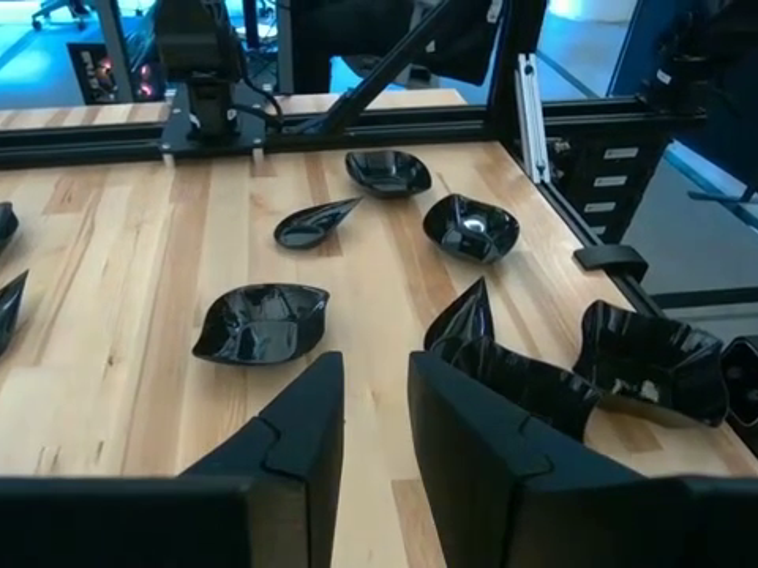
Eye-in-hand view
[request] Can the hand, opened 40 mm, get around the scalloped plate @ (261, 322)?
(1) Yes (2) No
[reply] 2
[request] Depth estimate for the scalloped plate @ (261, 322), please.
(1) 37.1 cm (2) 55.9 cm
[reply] 1
